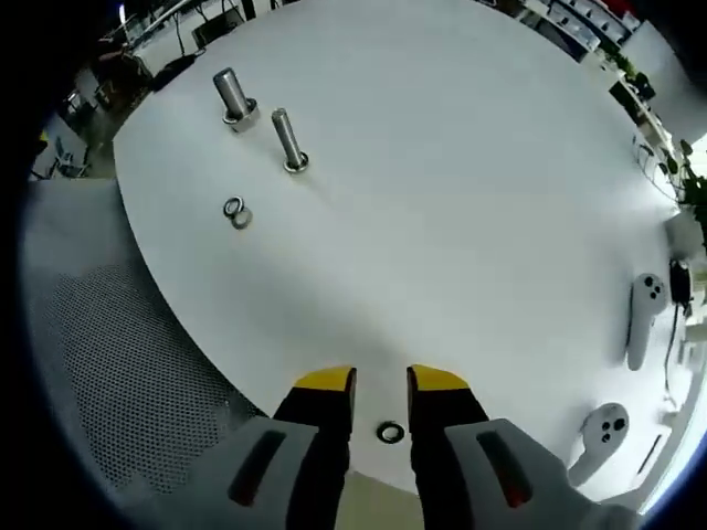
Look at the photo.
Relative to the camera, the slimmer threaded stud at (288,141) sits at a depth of 13.5 centimeters.
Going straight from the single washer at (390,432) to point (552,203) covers 24.5 centimeters.
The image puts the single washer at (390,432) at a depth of 13.3 centimeters.
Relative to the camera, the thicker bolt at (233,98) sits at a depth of 14.0 centimeters.
